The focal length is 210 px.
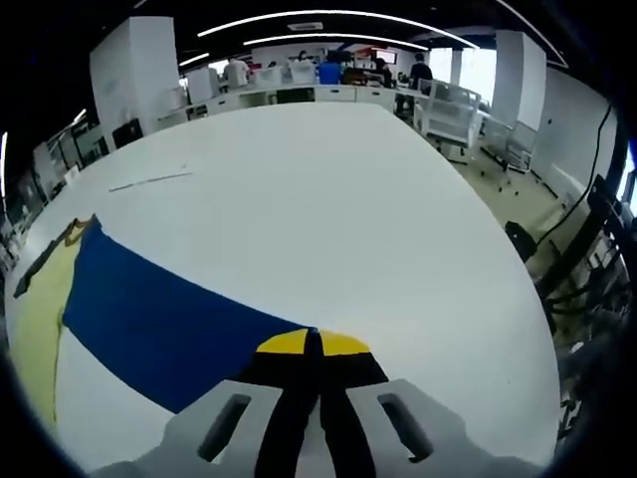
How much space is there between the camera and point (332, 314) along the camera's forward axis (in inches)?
5.28

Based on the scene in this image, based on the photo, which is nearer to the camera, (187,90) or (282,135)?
(282,135)

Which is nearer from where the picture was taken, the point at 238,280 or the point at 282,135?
the point at 238,280

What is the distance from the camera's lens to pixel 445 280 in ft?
0.47

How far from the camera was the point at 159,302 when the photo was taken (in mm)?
136

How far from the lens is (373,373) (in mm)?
68

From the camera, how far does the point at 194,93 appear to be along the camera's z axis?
5.347ft

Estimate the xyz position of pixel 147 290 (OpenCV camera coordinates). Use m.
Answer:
(-0.152, 0.046, 0.145)

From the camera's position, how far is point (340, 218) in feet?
0.66

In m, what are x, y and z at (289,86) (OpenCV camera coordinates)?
(-0.248, -1.535, 1.690)

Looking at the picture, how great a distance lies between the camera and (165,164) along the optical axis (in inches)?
14.55

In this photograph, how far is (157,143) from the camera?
55.5 centimetres

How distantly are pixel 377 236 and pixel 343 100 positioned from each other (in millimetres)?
2089

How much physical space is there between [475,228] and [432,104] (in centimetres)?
175.3

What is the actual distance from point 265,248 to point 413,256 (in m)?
0.13

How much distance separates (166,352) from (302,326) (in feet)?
0.34
